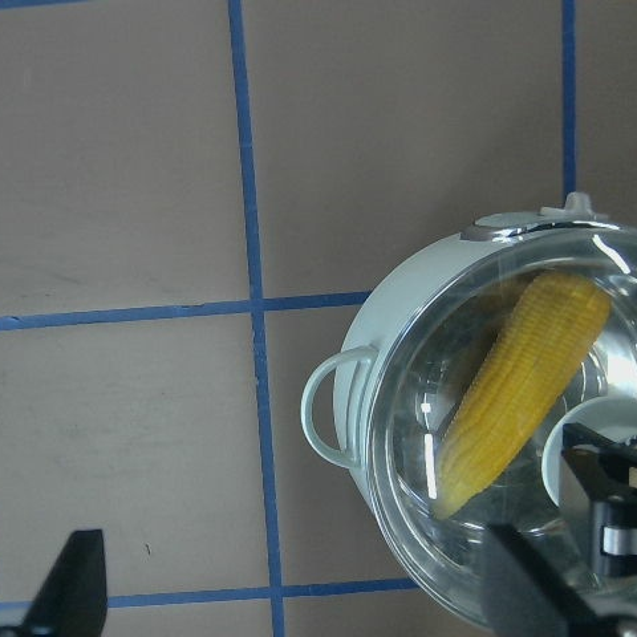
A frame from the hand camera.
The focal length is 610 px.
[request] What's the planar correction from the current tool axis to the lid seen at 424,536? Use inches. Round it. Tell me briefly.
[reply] Shift 4 inches to the right and 4 inches down.
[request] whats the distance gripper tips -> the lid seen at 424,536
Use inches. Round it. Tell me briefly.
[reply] Estimated at 9 inches.
